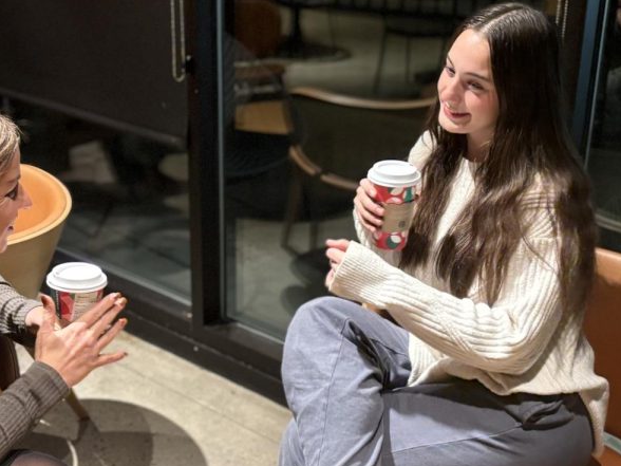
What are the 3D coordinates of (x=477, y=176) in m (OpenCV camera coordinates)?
(0.31, -0.10, 1.78)

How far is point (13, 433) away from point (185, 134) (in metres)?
1.65

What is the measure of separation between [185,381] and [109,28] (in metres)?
1.19

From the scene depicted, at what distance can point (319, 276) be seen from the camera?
10.5ft

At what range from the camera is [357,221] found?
6.17ft

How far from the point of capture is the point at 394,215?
1695 mm

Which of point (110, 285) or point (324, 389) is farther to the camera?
point (110, 285)

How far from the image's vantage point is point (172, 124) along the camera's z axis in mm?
3008

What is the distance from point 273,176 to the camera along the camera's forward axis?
3.15 metres

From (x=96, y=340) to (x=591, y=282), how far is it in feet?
2.87

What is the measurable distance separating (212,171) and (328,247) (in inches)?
49.9

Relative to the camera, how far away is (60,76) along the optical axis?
333 centimetres

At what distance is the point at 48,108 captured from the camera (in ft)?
11.2

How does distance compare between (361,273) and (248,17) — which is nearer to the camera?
(361,273)

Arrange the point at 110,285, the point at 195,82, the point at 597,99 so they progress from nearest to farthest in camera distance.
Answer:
the point at 597,99, the point at 195,82, the point at 110,285

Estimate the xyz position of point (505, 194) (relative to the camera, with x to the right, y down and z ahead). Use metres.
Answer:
(0.34, -0.07, 1.69)

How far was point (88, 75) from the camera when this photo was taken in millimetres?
3232

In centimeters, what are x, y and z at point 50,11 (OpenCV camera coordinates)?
(-91, -78, 327)

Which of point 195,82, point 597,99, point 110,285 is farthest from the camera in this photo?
point 110,285

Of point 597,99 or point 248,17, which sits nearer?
point 597,99

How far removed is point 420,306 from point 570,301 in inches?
10.5

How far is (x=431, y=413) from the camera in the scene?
1.79 meters

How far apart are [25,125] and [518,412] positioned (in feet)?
8.54
